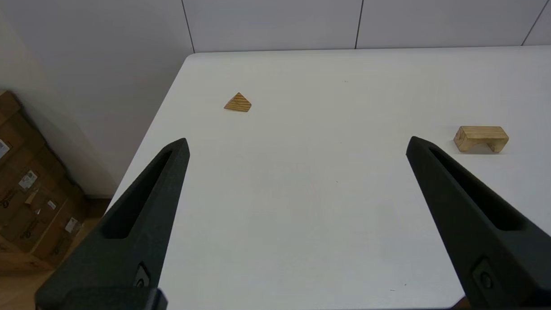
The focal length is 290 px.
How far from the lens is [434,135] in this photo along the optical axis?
479 millimetres

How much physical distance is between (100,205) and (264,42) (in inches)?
42.90

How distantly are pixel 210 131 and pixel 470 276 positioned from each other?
461mm

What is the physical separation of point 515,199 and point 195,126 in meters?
0.495

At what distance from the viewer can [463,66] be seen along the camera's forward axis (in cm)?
63.9

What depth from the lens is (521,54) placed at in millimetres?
673

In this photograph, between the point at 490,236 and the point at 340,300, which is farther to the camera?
the point at 340,300

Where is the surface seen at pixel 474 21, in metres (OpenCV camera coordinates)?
(0.464, -0.310, 0.662)

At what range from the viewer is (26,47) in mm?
799

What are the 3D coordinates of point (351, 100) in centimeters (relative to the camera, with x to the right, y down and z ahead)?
(14.7, -10.4, 55.7)

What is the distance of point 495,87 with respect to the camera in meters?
0.575

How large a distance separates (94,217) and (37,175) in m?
0.333

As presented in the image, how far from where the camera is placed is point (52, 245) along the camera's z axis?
1109mm

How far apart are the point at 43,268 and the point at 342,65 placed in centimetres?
129.6

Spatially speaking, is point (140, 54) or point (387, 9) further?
point (140, 54)

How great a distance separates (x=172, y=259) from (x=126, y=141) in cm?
75.2

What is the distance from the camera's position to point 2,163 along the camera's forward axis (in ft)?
2.935

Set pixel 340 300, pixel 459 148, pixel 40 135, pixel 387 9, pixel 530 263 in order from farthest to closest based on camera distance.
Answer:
pixel 40 135 > pixel 387 9 > pixel 459 148 > pixel 340 300 > pixel 530 263

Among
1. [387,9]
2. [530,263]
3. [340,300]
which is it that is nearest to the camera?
[530,263]

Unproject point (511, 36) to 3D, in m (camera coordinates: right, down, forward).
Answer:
(0.567, -0.286, 0.682)

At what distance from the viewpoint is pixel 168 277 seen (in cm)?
32.3

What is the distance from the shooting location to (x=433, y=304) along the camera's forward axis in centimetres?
29.1

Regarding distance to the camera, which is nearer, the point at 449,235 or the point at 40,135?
the point at 449,235
